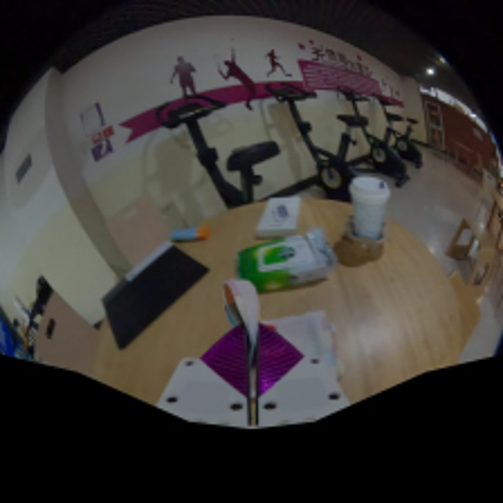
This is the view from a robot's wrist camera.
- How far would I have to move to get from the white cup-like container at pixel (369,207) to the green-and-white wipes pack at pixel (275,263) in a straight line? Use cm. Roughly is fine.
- Straight line: 23 cm.
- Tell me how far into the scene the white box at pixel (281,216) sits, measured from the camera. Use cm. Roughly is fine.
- It's about 57 cm away.
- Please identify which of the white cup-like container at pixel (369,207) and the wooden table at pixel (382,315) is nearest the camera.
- That would be the wooden table.
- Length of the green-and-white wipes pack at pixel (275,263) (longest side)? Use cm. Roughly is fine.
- close to 20 cm
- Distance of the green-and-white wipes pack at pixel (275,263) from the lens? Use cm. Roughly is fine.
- Estimated at 41 cm.
